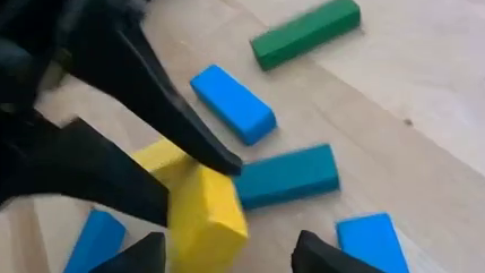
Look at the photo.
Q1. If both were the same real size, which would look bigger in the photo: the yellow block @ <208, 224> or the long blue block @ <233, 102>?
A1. the yellow block

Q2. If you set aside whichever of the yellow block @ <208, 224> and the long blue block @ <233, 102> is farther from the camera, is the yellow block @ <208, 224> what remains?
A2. yes

